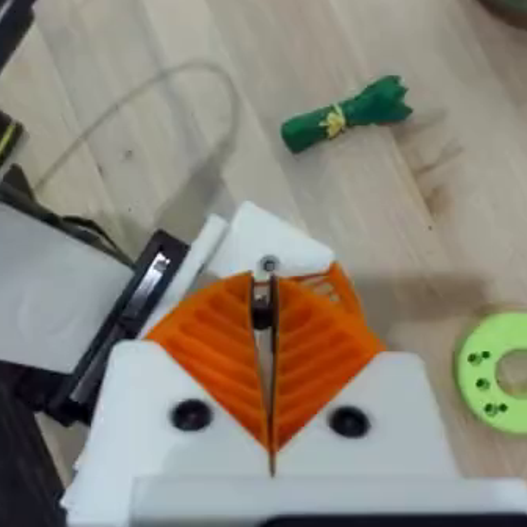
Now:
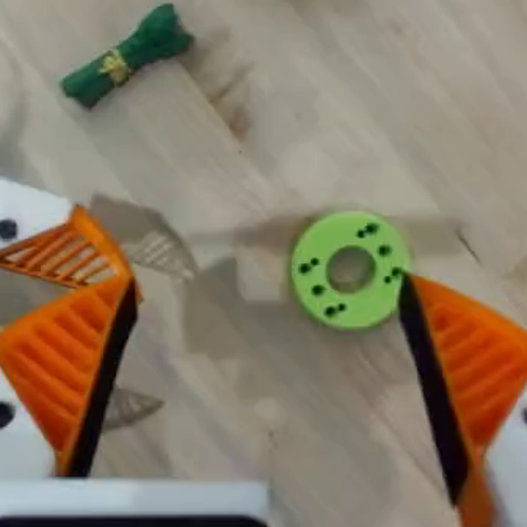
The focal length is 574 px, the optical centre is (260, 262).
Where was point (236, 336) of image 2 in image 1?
hidden
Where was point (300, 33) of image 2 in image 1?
[516, 130]
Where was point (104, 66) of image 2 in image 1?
[325, 120]
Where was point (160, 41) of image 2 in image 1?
[381, 108]
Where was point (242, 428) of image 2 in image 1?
hidden
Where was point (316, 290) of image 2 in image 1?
[479, 383]
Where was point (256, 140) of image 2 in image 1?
[449, 220]
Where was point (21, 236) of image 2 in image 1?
[282, 272]
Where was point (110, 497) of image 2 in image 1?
on the gripper
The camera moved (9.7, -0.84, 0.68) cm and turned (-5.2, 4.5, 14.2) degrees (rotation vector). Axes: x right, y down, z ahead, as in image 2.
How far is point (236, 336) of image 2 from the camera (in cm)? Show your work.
Same point in image 1: hidden, so can't triangulate
Depth ≈ 45.2 cm
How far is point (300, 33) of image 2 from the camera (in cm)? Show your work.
Same point in image 1: (516, 130)
Lens distortion: small
Without the rotation = (516, 130) rotated by (5.2, -4.5, -14.2) degrees = (425, 25)
Parallax in x = 425 - 300 = 125 px
Pixels from centre = 425 - 260 = 165 px
Depth = (focal length × move right - pixels from centre × move ahead) / parallax = (574 × 9.7 - 165 × 0.68) / 125 = (5567.8 - 112.2) / 125 = 5455.6 / 125 = 43.6 cm
